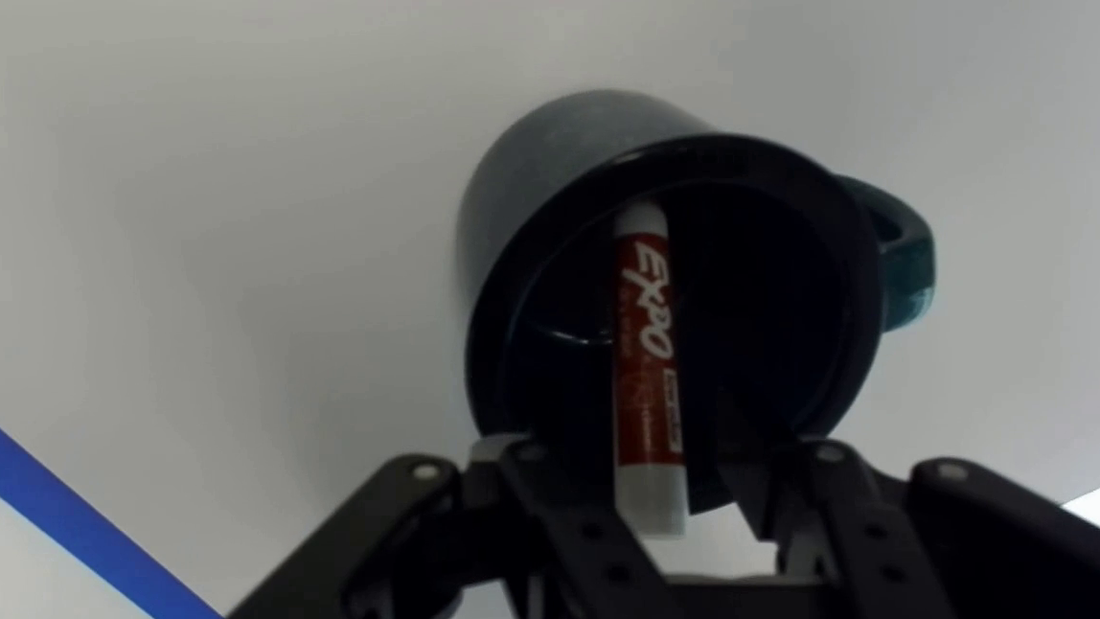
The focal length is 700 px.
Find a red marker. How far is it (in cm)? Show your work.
Position in the image: (643, 368)
Edge pixels: (642, 231), (653, 535)
Size in the image = sqrt((653 - 642)^2 + (535 - 231)^2) = 304 px
Actual size: about 7.8 cm
Depth = focal length * actual size / size in the image = 700 * 7.8 / 304 = 18.0 cm
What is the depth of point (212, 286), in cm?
23.4
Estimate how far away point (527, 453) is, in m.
0.127
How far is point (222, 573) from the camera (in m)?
0.296
